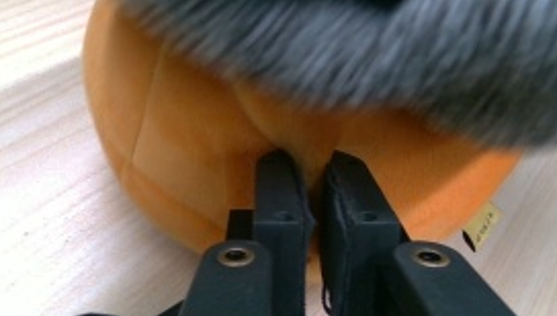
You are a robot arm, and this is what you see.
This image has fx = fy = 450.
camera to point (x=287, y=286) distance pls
7.7 centimetres
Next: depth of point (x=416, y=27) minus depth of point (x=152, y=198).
-4.7 centimetres
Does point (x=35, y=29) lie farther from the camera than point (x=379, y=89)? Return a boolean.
true
